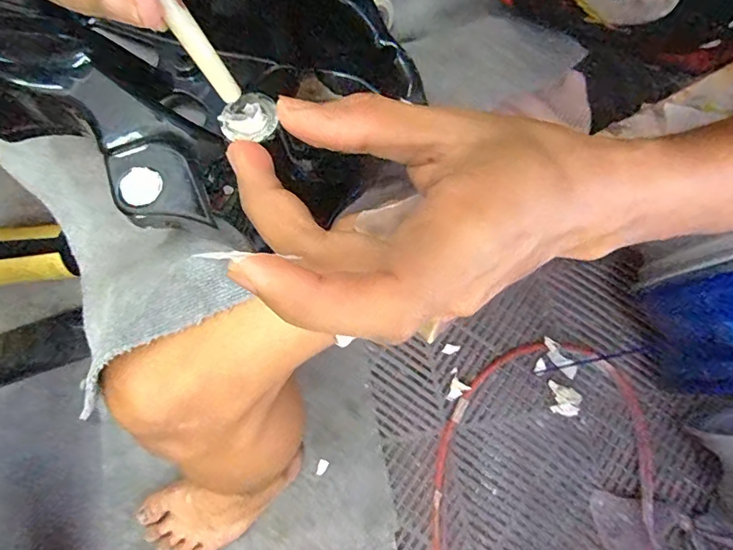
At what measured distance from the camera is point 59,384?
2.349 ft

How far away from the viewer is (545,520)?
693 mm

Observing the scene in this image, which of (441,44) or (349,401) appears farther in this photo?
(349,401)

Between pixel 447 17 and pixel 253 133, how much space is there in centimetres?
22.6

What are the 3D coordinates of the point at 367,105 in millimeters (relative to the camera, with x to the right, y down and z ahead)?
(0, -57, 165)

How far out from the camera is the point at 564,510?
69.7 cm

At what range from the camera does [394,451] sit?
27.75 inches

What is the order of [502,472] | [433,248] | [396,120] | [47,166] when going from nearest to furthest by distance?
[433,248] → [396,120] → [47,166] → [502,472]

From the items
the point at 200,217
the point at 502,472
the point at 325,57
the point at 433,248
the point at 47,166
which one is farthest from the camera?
the point at 502,472

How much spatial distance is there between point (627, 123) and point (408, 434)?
52.1 cm

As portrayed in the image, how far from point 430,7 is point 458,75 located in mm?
51

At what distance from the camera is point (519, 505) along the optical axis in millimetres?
696

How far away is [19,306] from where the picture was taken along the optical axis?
0.722 metres

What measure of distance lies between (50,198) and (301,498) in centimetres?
51.1

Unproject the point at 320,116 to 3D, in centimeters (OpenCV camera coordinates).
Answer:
(-1.6, -5.4, 16.6)

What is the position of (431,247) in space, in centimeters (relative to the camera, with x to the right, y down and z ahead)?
(1.7, -0.7, 13.1)

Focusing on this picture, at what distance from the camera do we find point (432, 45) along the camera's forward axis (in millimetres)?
337

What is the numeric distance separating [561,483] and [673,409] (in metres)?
0.190

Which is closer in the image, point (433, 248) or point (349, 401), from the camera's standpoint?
point (433, 248)

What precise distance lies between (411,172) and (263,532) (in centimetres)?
65.5

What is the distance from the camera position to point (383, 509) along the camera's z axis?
68.4 cm

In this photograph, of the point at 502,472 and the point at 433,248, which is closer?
the point at 433,248

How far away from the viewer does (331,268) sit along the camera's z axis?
15.1cm
